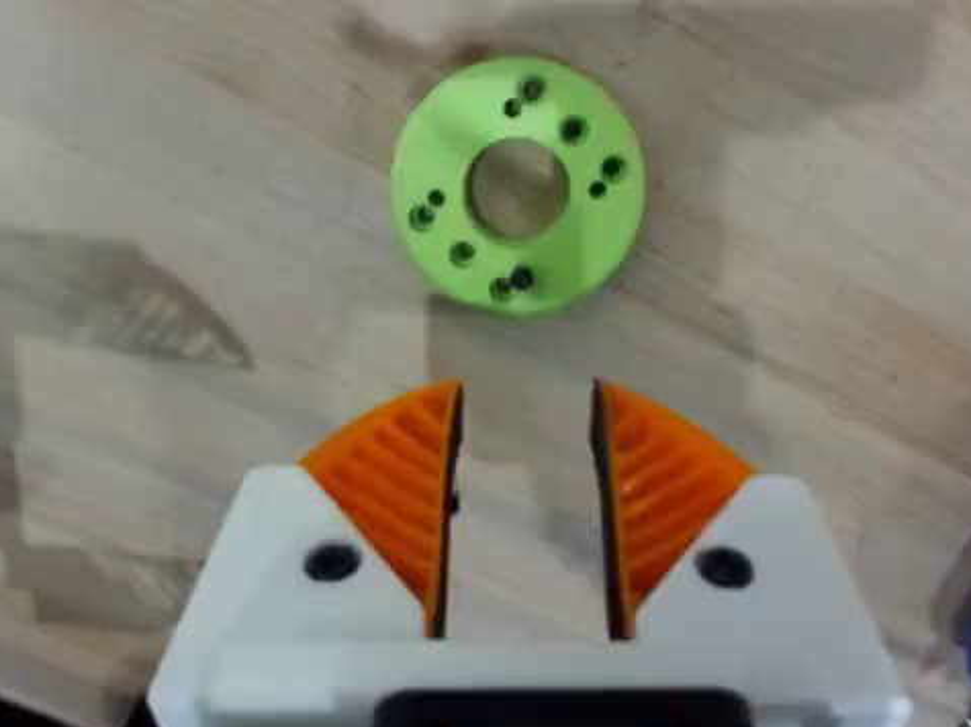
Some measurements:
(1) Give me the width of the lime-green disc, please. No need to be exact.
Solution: Approximately 86 millimetres.
